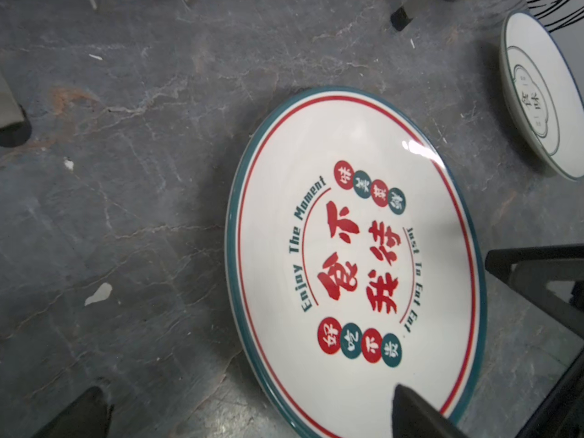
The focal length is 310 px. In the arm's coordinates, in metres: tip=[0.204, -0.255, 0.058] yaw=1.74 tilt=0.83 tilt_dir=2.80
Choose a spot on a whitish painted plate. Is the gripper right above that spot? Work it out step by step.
Whitish painted plate: at (356, 272)
Spot straight below the gripper: (192, 370)
Error right in the image ≈ 0.100 m
Error up in the image ≈ 0.044 m
Image right, in the arm's axes = (cos(yaw), sin(yaw)) = (cos(1.74), sin(1.74)) = (-0.168, 0.986)
Image up, in the arm's axes = (-sin(yaw), cos(yaw)) = (-0.986, -0.168)
Move = error right × image right + error up × image up = 0.100 × (-0.168, 0.986) + 0.044 × (-0.986, -0.168) = (-0.060, 0.091) m
New position = tip + move = (0.204, -0.255) + (-0.060, 0.091) = (0.144, -0.164) m
Distance to move = √((-0.060)² + 0.091²) = 0.109 m
Lined up (within 0.02 m)? 0.109 ≥ 0.02, so no
